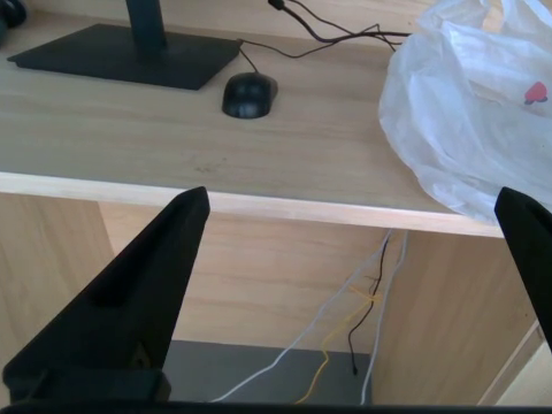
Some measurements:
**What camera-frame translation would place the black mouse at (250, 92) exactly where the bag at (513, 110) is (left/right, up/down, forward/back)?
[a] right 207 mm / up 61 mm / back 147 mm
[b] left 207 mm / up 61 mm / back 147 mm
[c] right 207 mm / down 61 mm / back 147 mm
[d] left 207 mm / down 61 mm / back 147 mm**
c

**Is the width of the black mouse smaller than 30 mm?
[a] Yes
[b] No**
b

